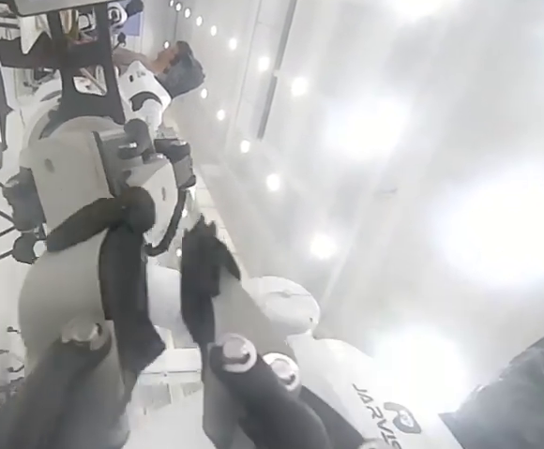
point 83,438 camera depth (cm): 8
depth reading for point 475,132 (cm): 472
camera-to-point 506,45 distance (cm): 455
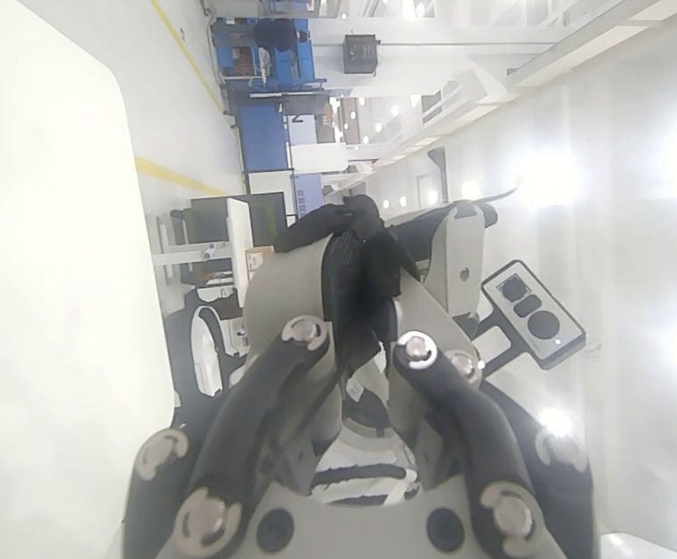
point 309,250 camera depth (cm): 13
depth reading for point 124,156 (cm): 57
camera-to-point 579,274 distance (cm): 403
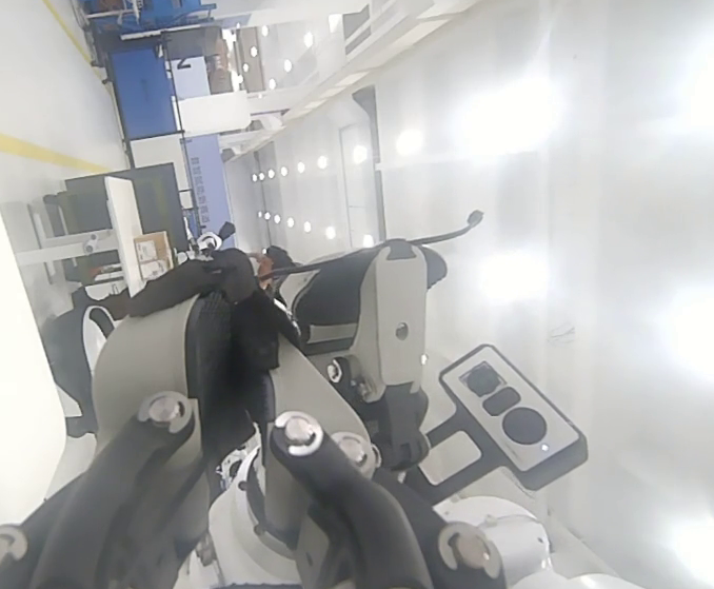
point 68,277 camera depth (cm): 263
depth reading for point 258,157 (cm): 710
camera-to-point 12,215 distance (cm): 217
